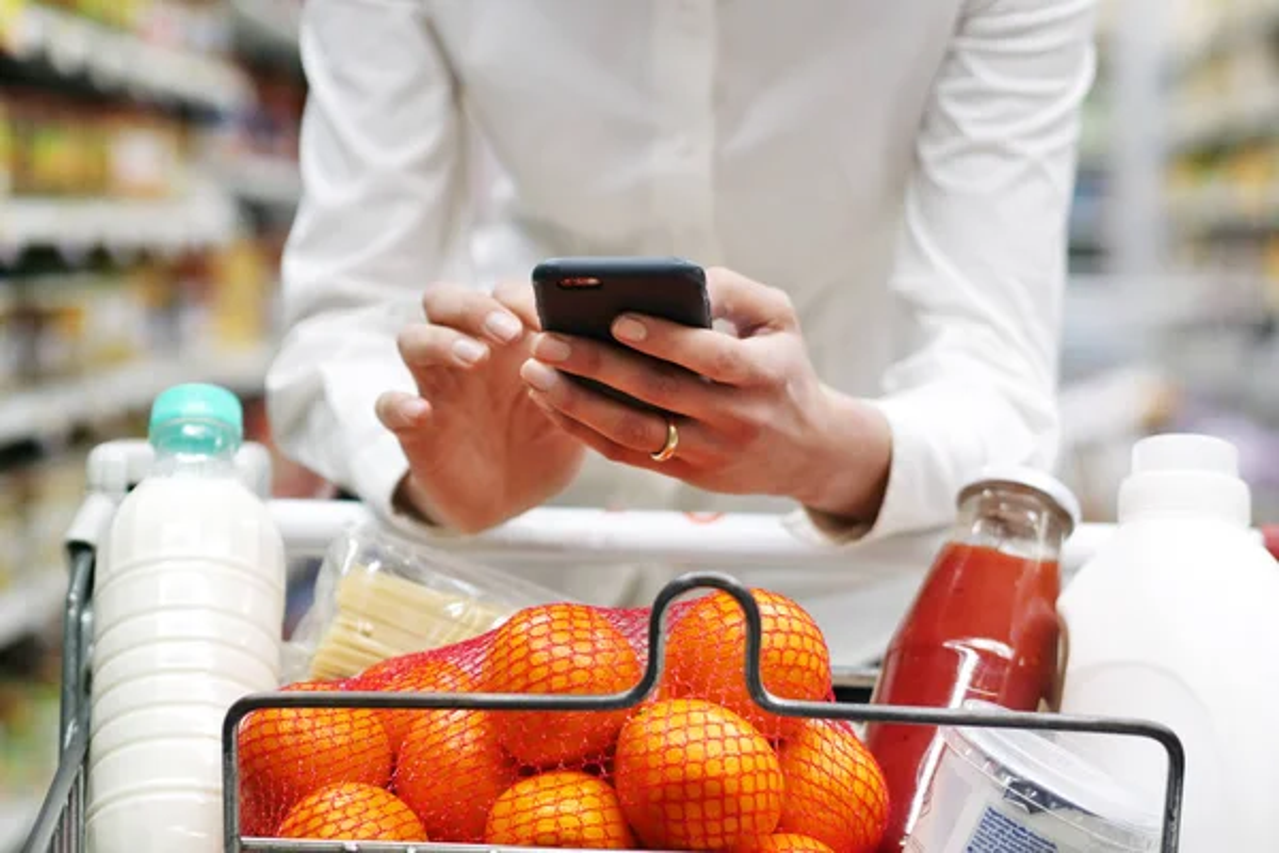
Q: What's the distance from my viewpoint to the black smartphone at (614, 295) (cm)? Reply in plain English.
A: 98.0 cm.
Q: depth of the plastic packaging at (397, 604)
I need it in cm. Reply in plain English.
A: It's about 112.1 cm away.
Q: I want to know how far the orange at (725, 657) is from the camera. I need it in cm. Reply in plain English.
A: Estimated at 95.3 cm.
